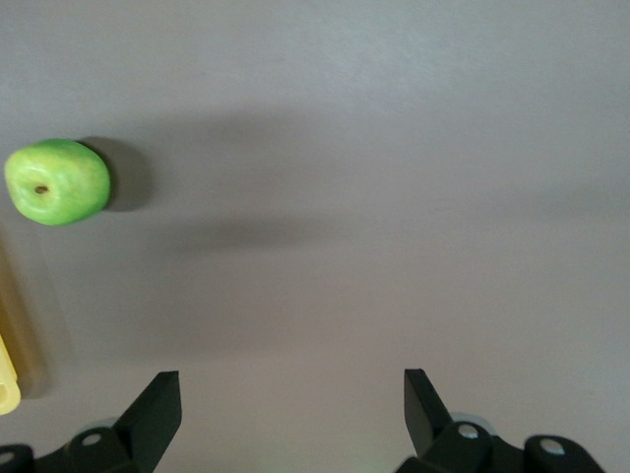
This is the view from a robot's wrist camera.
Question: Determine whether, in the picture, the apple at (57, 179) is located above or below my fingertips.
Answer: Above.

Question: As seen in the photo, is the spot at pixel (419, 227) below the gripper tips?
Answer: No.

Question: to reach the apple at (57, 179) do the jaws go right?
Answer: No.

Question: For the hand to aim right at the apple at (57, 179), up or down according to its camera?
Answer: up

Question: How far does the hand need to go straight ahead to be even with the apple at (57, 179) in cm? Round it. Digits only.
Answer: 18

